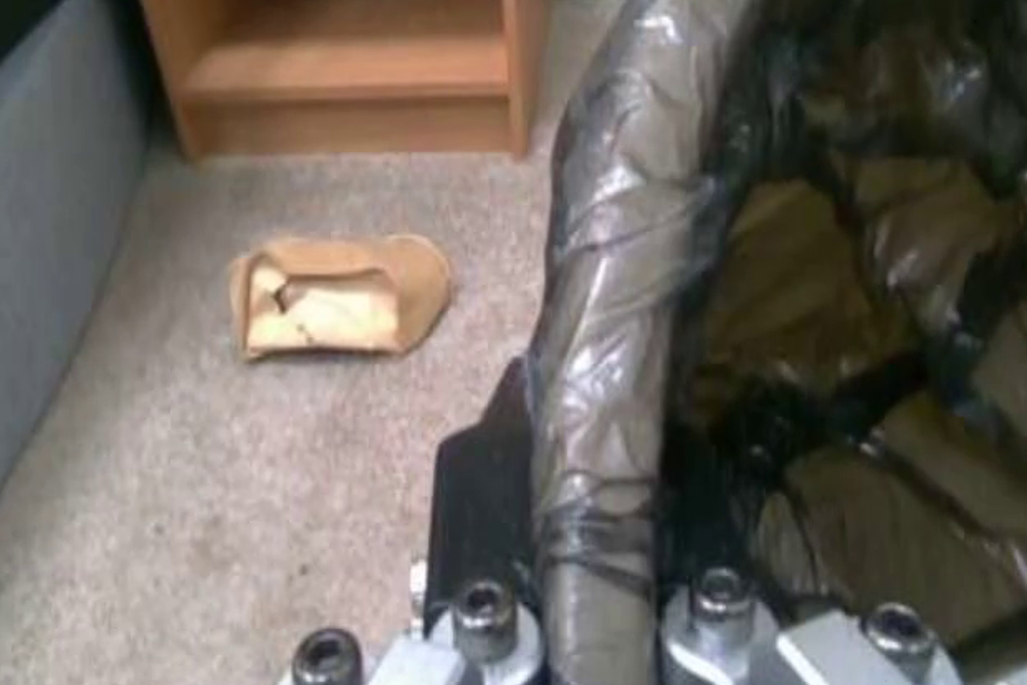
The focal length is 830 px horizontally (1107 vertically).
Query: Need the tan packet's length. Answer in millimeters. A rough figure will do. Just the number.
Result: 202
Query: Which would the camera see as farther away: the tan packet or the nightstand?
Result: nightstand
